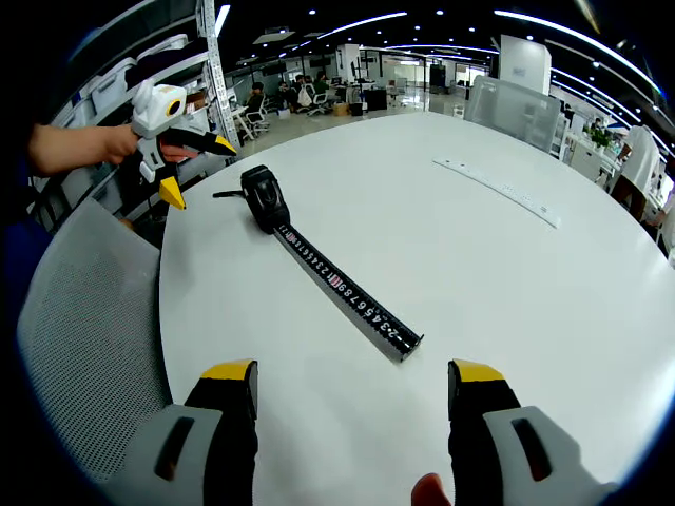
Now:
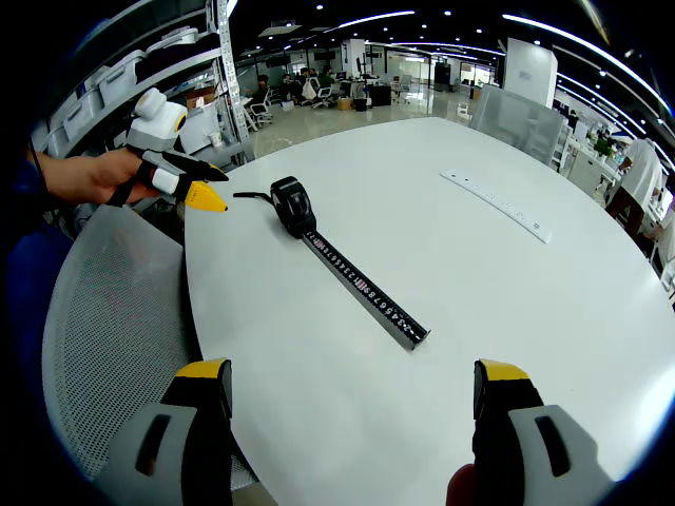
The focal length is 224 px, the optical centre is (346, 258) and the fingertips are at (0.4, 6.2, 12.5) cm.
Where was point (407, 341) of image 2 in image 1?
[393, 350]
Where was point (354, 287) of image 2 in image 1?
[327, 284]
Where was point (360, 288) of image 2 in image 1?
[334, 285]
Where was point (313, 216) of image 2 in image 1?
[286, 208]
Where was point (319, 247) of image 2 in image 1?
[290, 241]
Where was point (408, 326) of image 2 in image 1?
[394, 330]
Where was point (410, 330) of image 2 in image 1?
[397, 336]
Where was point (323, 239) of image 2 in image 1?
[295, 232]
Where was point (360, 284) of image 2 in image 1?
[334, 280]
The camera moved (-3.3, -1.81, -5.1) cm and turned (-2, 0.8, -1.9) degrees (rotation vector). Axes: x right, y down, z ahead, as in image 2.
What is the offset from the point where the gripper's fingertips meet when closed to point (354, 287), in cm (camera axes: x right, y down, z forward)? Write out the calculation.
Match in image 1: (327, 284)
Lens distortion: small
Without the rotation = (327, 284) rotated by (2, -0.8, 1.9) degrees = (323, 275)
Parallax in x = 323 - 354 = -31 px
Pixels from centre = 323 - 346 = -23 px
Depth = (focal length · move right - pixels from centre · move ahead) / parallax = (224 · (-3.3) - (-23) · (-5.1)) / (-31) = (-739.2 - 117.3) / (-31) = -856.5 / (-31) = 27.6 cm
Right of the camera = (x - centre x) · depth / focal length = (354 - 346) · 27.6 / 224 = 1.0 cm
Down from the camera = (y - centre y) · depth / focal length = (287 - 258) · 27.6 / 224 = 3.6 cm
From the fingertips = (right, down, depth) - fingertips = (1.0, 3.6, 27.6) - (0.4, 6.2, 12.5) = (0.6, -2.6, 15.1) cm
Would the fingertips close on that exact spot? no
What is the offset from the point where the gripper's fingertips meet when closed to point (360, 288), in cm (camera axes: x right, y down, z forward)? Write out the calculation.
Match in image 1: (334, 285)
Lens distortion: small
Without the rotation = (334, 285) rotated by (2, -0.8, 1.9) degrees = (330, 277)
Parallax in x = 330 - 360 = -30 px
Pixels from centre = 330 - 346 = -16 px
Depth = (focal length · move right - pixels from centre · move ahead) / parallax = (224 · (-3.3) - (-16) · (-5.1)) / (-30) = (-739.2 - 81.6) / (-30) = -820.8 / (-30) = 27.4 cm
Right of the camera = (x - centre x) · depth / focal length = (360 - 346) · 27.4 / 224 = 1.7 cm
Down from the camera = (y - centre y) · depth / focal length = (288 - 258) · 27.4 / 224 = 3.7 cm
From the fingertips = (right, down, depth) - fingertips = (1.7, 3.7, 27.4) - (0.4, 6.2, 12.5) = (1.3, -2.5, 14.9) cm
Would the fingertips close on that exact spot? no
